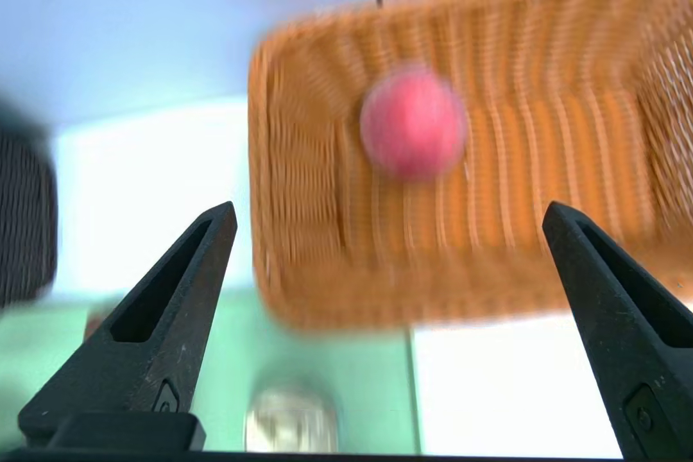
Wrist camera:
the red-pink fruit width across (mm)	67
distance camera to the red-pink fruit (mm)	246
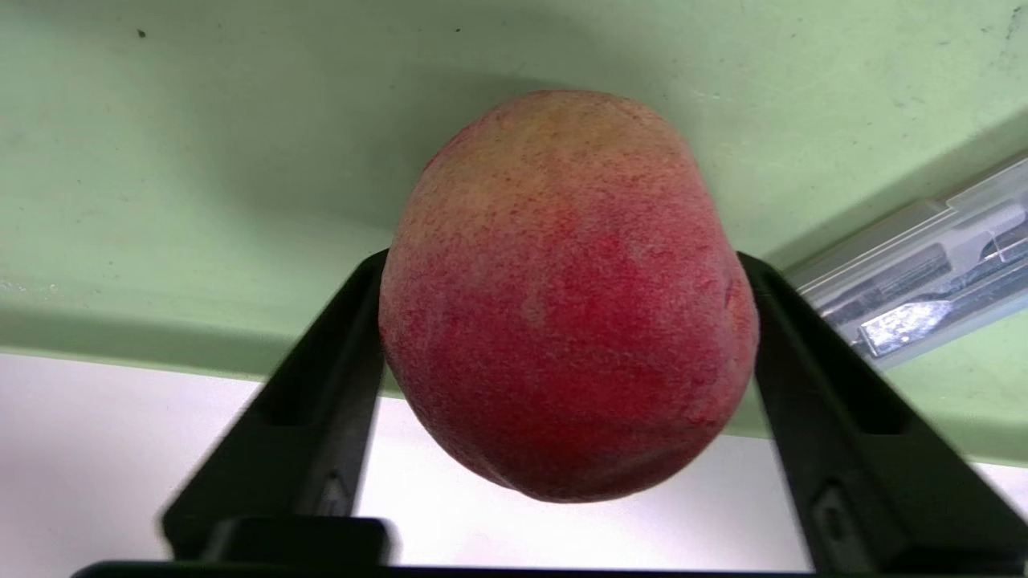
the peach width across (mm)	58
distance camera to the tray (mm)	125
